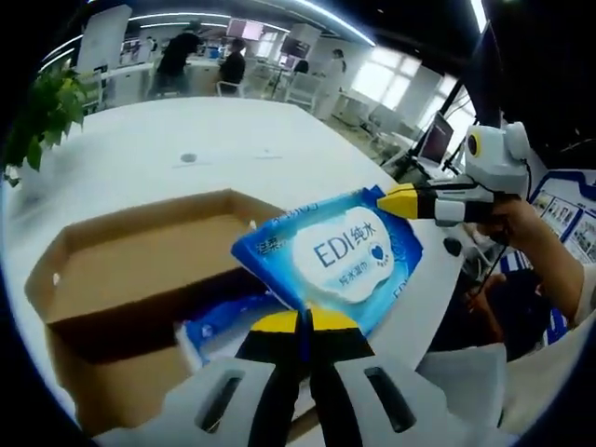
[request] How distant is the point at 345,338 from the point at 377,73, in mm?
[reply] 5600mm.
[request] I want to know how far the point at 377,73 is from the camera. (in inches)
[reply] 146.2in.
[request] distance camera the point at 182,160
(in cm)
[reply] 36.5cm.
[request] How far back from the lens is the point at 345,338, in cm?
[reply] 7.2cm.
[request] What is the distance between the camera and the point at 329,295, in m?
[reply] 0.127m.
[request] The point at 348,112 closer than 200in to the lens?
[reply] Yes.
